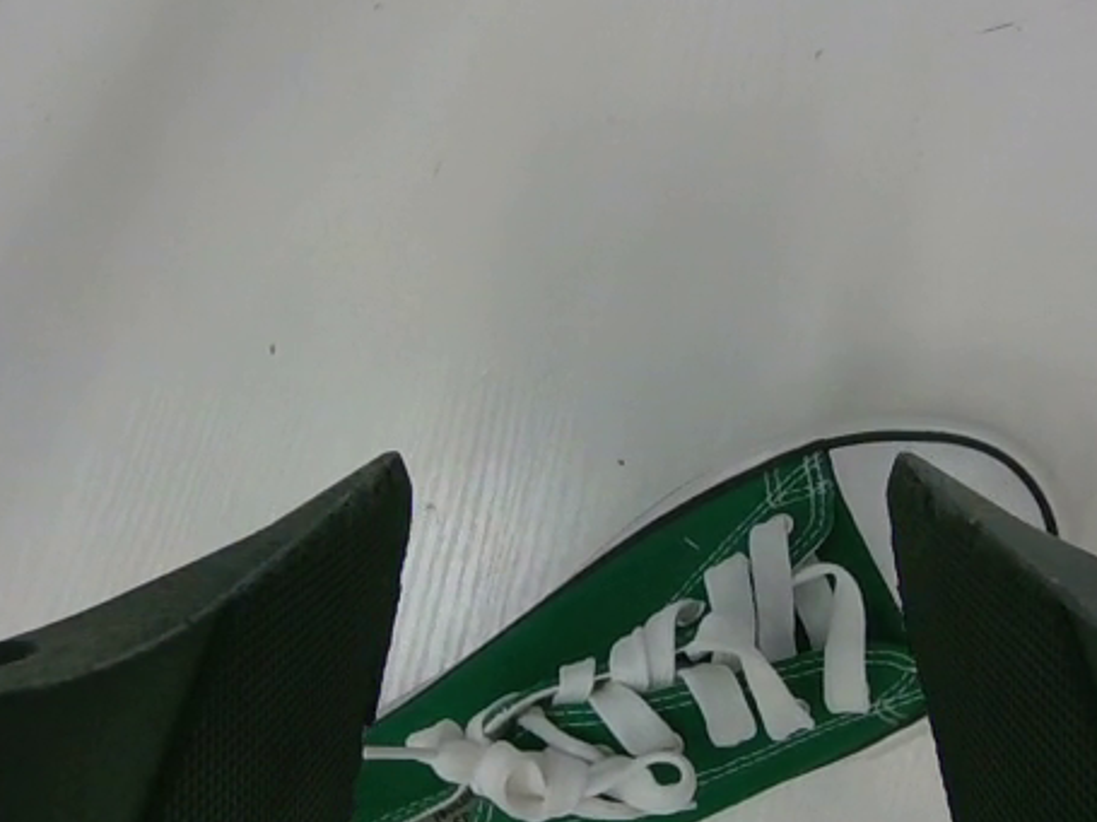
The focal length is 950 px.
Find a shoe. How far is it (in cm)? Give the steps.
Location: (722, 656)
Endpoints: (614, 545), (731, 803)
Size in the image = √((731 - 614)² + (803 - 545)²) = 283 px
Real size ≈ 7.8 cm
Distance = focal length · real size / size in the image = 950 · 7.8 / 283 = 26.2 cm
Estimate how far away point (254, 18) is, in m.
0.37
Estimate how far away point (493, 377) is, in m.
0.33
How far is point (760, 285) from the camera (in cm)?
32.1
